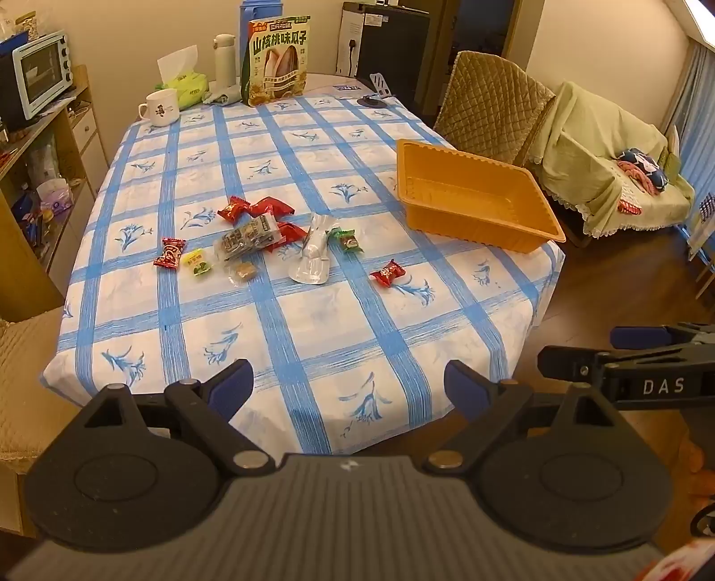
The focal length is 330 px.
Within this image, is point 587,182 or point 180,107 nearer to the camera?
point 180,107

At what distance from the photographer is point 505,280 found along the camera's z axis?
0.451 m

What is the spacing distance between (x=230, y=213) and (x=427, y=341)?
322mm

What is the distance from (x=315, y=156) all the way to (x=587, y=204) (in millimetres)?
1872

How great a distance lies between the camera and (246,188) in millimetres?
527

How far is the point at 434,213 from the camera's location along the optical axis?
17.85 inches

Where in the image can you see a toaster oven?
(40, 74)

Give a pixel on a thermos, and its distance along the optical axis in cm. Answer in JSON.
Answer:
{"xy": [226, 61], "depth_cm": 82.4}

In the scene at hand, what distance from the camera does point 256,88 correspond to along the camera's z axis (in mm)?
750

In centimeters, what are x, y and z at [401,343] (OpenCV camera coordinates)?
(5.9, 6.8, 36.6)

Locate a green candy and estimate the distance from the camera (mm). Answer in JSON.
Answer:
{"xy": [346, 242], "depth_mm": 443}

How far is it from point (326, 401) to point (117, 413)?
257 millimetres

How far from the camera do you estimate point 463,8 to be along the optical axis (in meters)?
2.141

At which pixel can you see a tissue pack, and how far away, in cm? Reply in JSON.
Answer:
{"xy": [183, 81], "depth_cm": 73.5}

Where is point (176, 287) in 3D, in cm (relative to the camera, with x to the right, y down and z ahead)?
(-21.6, 0.6, 38.0)

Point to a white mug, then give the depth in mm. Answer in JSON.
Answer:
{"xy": [159, 107], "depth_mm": 646}

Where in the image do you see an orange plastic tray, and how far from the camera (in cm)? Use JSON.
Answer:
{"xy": [474, 197], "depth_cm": 58.8}

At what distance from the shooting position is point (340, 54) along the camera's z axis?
51.41 inches

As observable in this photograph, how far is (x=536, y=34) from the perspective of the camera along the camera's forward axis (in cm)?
145.0

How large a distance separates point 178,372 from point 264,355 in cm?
9.6

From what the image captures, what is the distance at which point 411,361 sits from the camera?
0.351 metres

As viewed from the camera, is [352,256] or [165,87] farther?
[165,87]

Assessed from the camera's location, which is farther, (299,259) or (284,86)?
(284,86)
